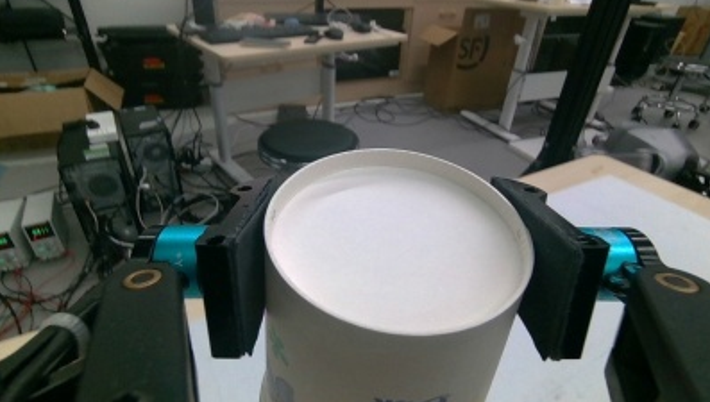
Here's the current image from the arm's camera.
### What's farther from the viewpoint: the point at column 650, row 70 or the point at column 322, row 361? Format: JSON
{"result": "point at column 650, row 70"}

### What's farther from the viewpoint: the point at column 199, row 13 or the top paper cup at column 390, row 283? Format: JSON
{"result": "point at column 199, row 13"}

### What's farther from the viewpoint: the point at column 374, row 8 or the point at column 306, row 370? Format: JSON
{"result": "point at column 374, row 8"}

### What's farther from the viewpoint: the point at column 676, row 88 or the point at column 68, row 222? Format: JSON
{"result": "point at column 676, row 88"}

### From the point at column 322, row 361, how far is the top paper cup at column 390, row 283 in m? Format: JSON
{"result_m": 0.02}

